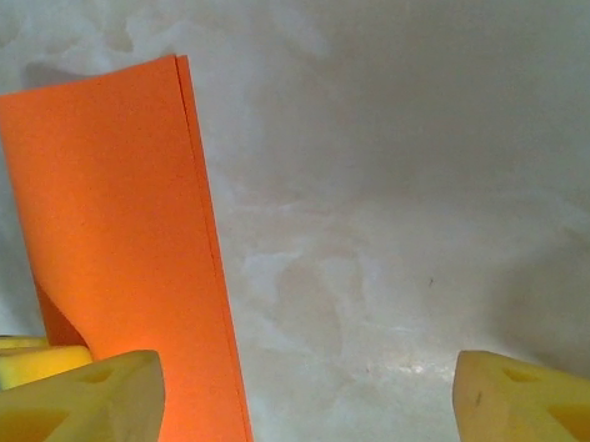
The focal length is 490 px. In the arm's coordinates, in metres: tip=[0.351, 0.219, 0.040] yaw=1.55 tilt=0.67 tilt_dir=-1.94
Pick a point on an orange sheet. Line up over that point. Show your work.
Orange sheet: at (104, 154)
Going straight down, the gripper lands at: (383, 315)
Gap right in the picture ~ -0.105 m
Gap up in the picture ~ 0.029 m
Picture right, in the arm's axes = (cos(yaw), sin(yaw)) = (cos(1.55), sin(1.55)) = (0.021, 1.000)
Picture up, in the arm's axes = (-sin(yaw), cos(yaw)) = (-1.000, 0.021)
Move = gap right * picture right + gap up * picture up = -0.105 * (0.021, 1.000) + 0.029 * (-1.000, 0.021) = (-0.031, -0.104) m
Target = tip + move = (0.351, 0.219) + (-0.031, -0.104) = (0.320, 0.115) m
Length of the move = sqrt((-0.031)**2 + (-0.104)**2) = 0.109 m
Lined up before the move (within 0.02 m)? 0.109 >= 0.02, so no
